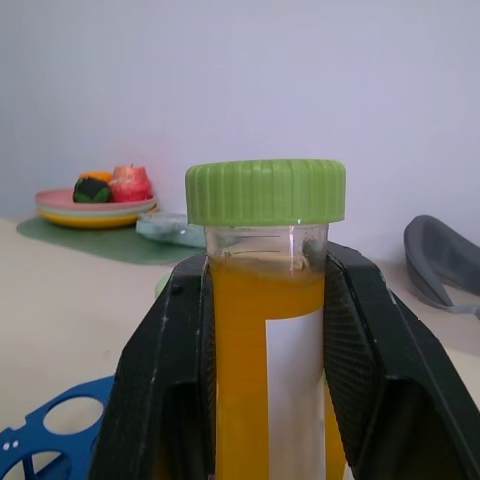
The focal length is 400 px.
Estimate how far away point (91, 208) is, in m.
0.630
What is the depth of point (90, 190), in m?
0.667
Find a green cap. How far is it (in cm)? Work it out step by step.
Location: (251, 192)
Opposite edges: (186, 194), (344, 190)
Size in pixels = sqrt((344 - 186)^2 + (194 - 190)^2) = 158 px
Physical size ≈ 3.1 cm
Depth = focal length * physical size / size in pixels = 400 * 3.1 / 158 = 7.8 cm
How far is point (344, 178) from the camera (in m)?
0.080
